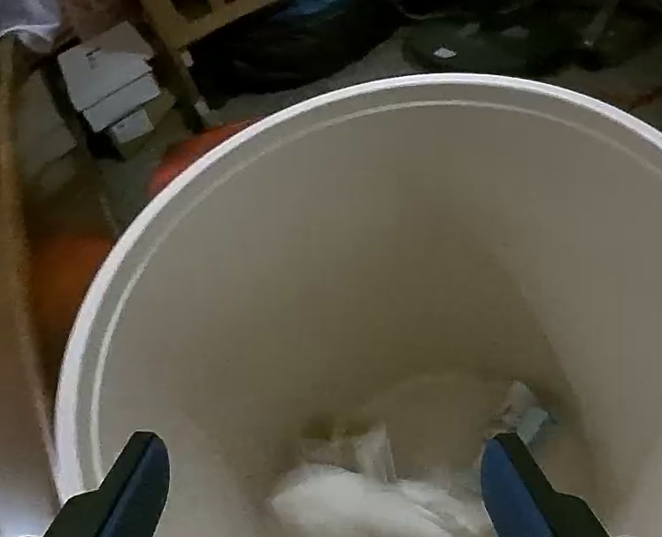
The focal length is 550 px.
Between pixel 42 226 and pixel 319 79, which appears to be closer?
pixel 42 226

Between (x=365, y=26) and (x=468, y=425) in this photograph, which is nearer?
(x=468, y=425)

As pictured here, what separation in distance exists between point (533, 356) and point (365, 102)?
0.210 m

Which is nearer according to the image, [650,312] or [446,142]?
[650,312]

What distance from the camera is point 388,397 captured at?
0.382 m

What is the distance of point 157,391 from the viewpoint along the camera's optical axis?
0.225m

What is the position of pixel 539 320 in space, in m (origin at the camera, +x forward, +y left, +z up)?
(0.336, -0.135, -0.033)

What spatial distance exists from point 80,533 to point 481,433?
320 millimetres

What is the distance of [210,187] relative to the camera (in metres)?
0.248

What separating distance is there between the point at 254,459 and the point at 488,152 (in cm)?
20.8

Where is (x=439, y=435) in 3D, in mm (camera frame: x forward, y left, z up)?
(359, -75, -114)

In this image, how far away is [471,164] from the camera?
0.879ft

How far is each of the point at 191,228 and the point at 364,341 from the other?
0.522 feet

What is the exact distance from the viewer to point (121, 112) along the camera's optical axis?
1047 millimetres

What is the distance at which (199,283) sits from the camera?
252 mm

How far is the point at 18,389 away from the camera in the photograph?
202 millimetres

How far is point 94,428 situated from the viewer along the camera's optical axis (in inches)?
7.09

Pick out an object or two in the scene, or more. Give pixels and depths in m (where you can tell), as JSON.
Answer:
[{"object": "white bin", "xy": [427, 410], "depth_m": 0.370}, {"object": "white trash", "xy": [383, 525]}]
